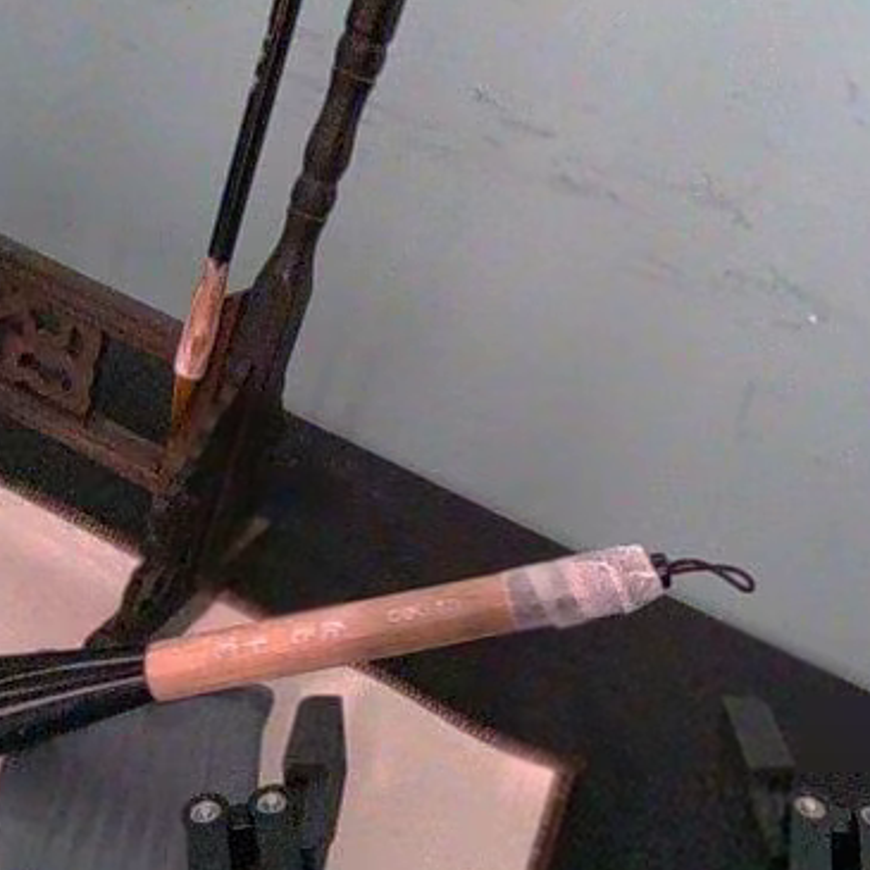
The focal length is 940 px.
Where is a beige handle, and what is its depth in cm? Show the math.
Pixel: (609, 582)
Endpoints: (146, 679), (655, 573)
Size in the image = √((655 - 146)² + (679 - 573)²) = 520 px
True size ≈ 11.2 cm
Distance from the camera = focal length · true size / size in the image = 940 · 11.2 / 520 = 20.2 cm
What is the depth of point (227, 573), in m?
0.346
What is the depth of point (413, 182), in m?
0.436
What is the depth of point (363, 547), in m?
0.410
